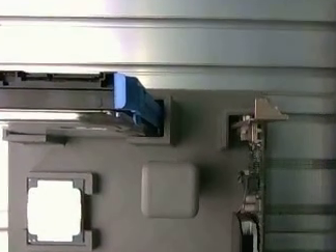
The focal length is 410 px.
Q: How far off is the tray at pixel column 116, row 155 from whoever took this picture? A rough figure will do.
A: Around 0.35 m
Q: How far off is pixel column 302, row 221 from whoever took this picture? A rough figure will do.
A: Around 0.33 m
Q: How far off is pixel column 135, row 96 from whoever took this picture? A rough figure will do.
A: Around 0.20 m
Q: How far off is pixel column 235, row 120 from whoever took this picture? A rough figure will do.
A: Around 0.31 m
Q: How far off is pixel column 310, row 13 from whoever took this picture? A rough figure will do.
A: Around 0.35 m
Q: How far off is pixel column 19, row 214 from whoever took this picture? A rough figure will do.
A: Around 0.35 m
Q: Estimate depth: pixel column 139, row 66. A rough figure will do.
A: Around 0.36 m
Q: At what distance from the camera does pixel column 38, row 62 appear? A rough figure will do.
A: Around 0.37 m
